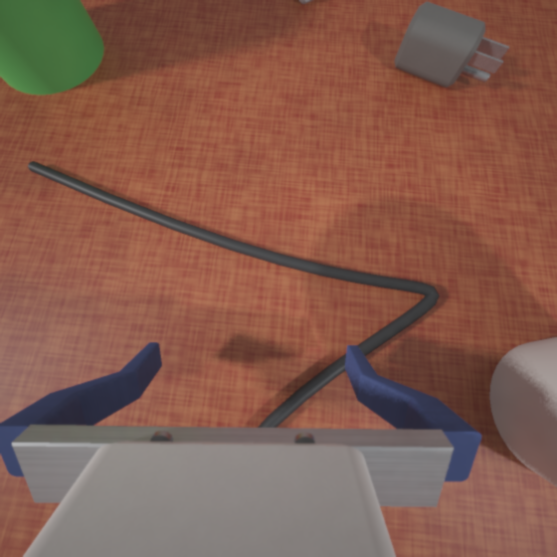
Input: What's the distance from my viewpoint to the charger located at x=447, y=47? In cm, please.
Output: In camera coordinates, the charger located at x=447, y=47 has a depth of 15.5 centimetres.
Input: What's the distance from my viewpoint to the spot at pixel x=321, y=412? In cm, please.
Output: In camera coordinates, the spot at pixel x=321, y=412 has a depth of 12.7 centimetres.
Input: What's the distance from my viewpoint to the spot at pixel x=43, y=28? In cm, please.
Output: In camera coordinates, the spot at pixel x=43, y=28 has a depth of 14.7 centimetres.
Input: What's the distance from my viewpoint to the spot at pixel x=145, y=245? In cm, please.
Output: In camera coordinates, the spot at pixel x=145, y=245 has a depth of 14.8 centimetres.
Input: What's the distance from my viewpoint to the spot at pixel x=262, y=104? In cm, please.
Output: In camera coordinates, the spot at pixel x=262, y=104 has a depth of 17.3 centimetres.
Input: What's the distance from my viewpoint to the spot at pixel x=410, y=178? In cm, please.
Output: In camera coordinates, the spot at pixel x=410, y=178 has a depth of 16.0 centimetres.
